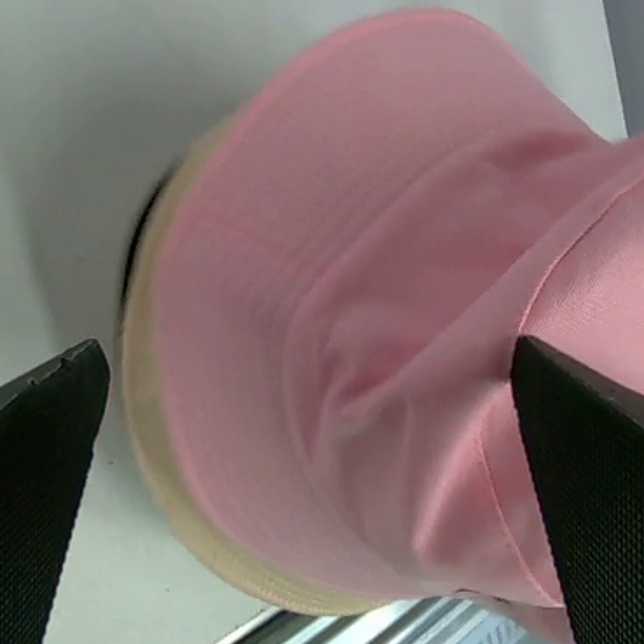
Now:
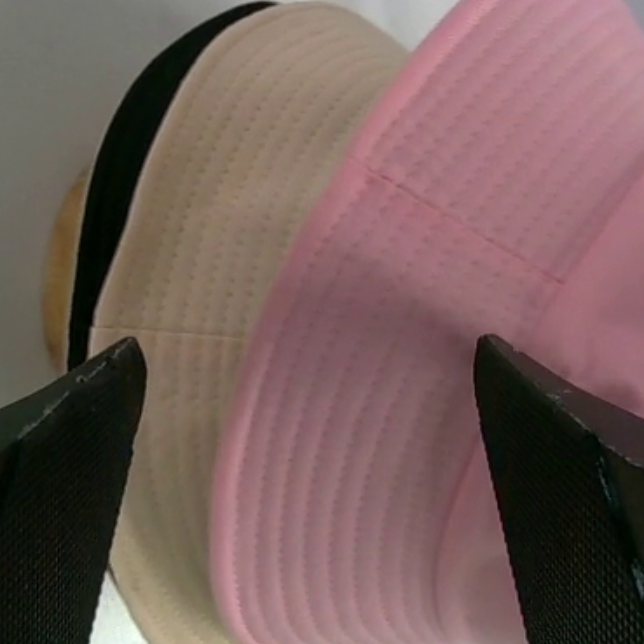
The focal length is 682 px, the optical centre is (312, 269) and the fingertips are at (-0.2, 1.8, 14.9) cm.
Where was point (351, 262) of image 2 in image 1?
[182, 275]
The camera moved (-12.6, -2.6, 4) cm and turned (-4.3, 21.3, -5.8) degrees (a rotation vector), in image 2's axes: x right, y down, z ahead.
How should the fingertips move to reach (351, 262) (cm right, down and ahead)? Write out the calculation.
In image 1: (182, 275)
Lens distortion: small
With the camera's turn undone = (182, 275) rotated by (4.3, -21.3, 5.8) degrees = (-113, 190)
Shift in x = -113 - 351 = -464 px
Pixels from centre = -113 - 312 = -425 px
Depth = (focal length * move right - pixels from centre * move ahead) / shift = (682 * (-12.6) - (-425) * 4) / (-464) = (-8593.2 - (-1700)) / (-464) = -6893.2 / (-464) = 14.9 cm
Right of the camera = (x - centre x) * depth / focal length = (351 - 312) * 14.9 / 682 = 0.9 cm
Down from the camera = (y - centre y) * depth / focal length = (262 - 269) * 14.9 / 682 = -0.2 cm
Offset = (right, down, depth) - fingertips = (0.9, -0.2, 14.9) - (-0.2, 1.8, 14.9) = (1.1, -2.0, 0.0) cm
Between the fingers? maybe
